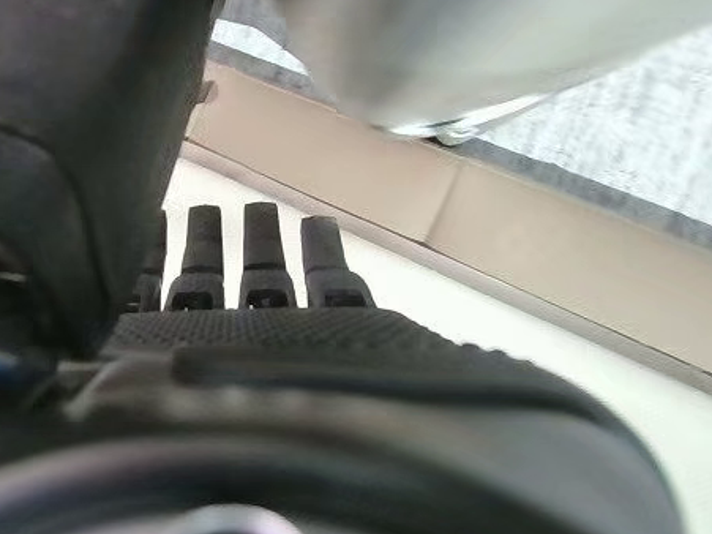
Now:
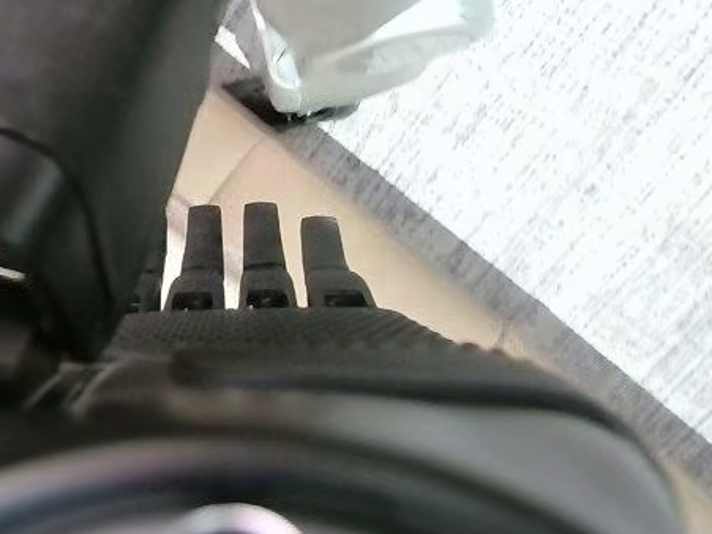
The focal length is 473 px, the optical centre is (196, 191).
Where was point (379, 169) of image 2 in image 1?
[556, 163]
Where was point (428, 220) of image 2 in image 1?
[629, 200]
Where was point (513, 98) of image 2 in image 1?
[679, 54]
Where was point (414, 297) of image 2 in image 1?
[674, 280]
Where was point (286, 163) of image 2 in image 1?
[487, 180]
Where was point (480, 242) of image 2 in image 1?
[696, 209]
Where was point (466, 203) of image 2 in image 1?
[665, 172]
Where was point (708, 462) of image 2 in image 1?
out of view
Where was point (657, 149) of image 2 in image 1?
out of view
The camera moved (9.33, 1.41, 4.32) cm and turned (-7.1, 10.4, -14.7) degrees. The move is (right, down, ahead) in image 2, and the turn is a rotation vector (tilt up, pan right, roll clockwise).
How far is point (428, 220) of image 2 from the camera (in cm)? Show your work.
Match in image 1: (629, 200)
Lens distortion: small
With the camera's turn undone = (629, 200) rotated by (7.1, -10.4, 14.7) degrees = (484, 229)
Parallax in x = 484 - 428 = 56 px
Pixels from centre = 484 - 196 = 288 px
Depth = (focal length * move right - pixels from centre * move ahead) / parallax = (473 * 9.33 - 288 * 4.32) / 56 = (4413.09 - 1244.16) / 56 = 3168.93 / 56 = 56.6 cm
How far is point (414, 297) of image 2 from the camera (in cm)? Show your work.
Match in image 1: (674, 280)
Lens distortion: small
With the camera's turn undone = (674, 280) rotated by (7.1, -10.4, 14.7) degrees = (494, 302)
Parallax in x = 494 - 414 = 80 px
Pixels from centre = 494 - 196 = 298 px
Depth = (focal length * move right - pixels from centre * move ahead) / parallax = (473 * 9.33 - 298 * 4.32) / 80 = (4413.09 - 1287.36) / 80 = 3125.73 / 80 = 39.1 cm
